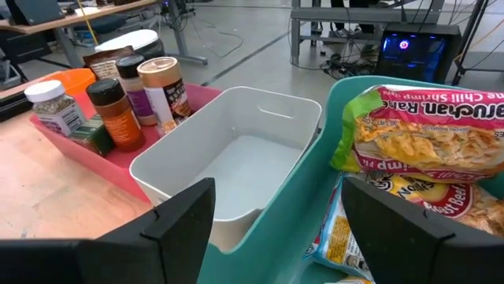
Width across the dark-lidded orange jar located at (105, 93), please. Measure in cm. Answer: 4.2cm
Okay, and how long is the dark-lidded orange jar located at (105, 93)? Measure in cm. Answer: 11.2cm
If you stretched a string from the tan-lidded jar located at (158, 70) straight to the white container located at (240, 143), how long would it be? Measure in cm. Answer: 15.5cm
